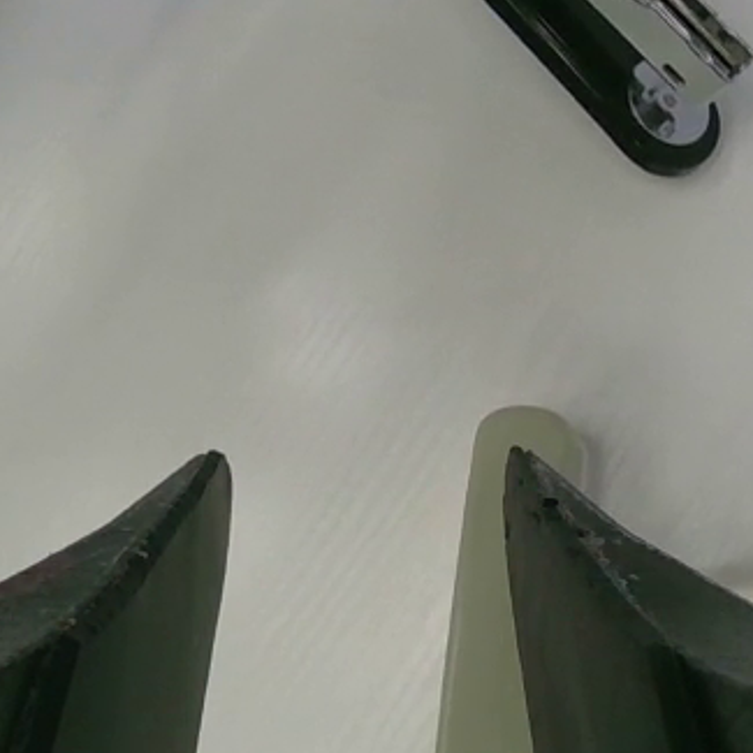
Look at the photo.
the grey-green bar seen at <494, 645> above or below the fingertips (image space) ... below
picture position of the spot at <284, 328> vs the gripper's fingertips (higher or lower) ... higher
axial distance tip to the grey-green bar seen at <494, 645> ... 1.0 centimeters
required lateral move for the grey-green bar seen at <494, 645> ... right
